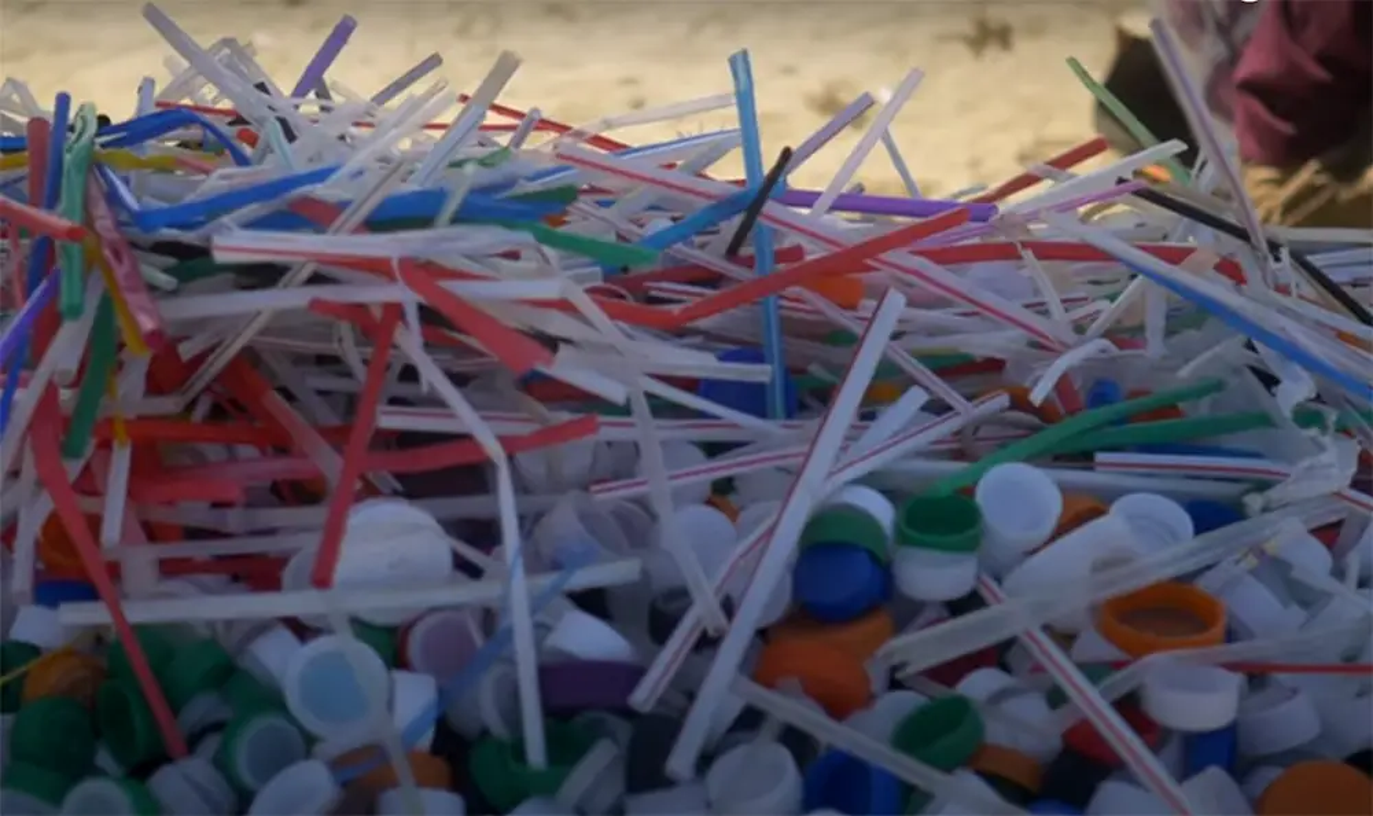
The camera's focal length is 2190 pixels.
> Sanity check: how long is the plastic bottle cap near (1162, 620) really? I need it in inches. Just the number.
1.3
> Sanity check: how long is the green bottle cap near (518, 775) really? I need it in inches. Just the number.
1.2
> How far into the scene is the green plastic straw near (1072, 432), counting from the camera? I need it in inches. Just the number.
25.3
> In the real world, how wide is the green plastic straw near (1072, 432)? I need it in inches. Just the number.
0.2
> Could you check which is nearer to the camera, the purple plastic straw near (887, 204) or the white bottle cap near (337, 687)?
white bottle cap
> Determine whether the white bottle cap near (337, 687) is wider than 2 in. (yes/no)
no
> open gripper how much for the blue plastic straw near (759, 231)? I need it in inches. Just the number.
0.2
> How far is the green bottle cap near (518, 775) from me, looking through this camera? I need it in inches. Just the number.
21.7
